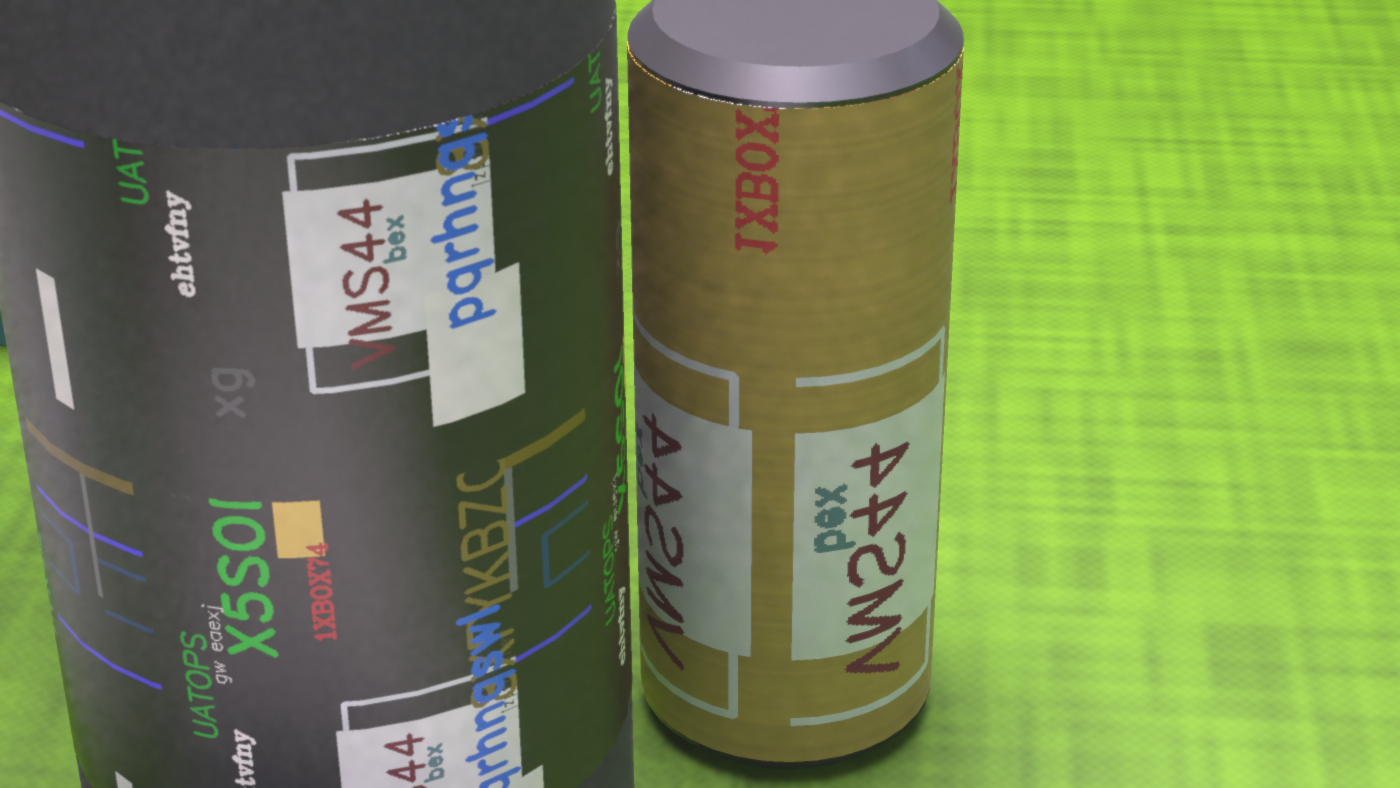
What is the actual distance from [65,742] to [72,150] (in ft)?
0.57

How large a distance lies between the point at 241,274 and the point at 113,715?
0.08m

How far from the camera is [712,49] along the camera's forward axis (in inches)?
15.10

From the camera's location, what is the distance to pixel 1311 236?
621 millimetres

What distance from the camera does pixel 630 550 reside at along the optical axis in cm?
50.5

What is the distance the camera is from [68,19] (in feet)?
0.99

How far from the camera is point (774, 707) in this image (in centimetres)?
43.5

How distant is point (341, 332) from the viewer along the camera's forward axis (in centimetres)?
32.0

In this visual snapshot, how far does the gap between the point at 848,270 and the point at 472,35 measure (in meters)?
0.10

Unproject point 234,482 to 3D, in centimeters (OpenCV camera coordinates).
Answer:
(-6.1, 1.2, 33.0)

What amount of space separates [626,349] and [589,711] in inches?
8.10

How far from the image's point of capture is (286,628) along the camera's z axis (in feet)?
1.12

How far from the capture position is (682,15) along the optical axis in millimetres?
395

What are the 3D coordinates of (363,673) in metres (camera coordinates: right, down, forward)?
(-0.046, 0.038, 0.347)

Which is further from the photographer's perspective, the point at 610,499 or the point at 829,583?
the point at 829,583

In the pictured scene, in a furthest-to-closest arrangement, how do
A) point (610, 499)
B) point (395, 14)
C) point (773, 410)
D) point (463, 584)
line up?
point (773, 410) > point (610, 499) > point (463, 584) > point (395, 14)

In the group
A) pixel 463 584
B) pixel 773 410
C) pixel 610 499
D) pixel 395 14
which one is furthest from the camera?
pixel 773 410

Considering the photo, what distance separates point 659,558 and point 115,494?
0.12 meters

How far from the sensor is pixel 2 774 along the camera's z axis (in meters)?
0.45

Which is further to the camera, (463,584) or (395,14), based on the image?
(463,584)

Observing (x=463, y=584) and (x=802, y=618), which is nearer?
(x=463, y=584)

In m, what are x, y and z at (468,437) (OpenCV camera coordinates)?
(-0.031, 0.006, 0.335)

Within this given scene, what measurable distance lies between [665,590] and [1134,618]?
102 millimetres
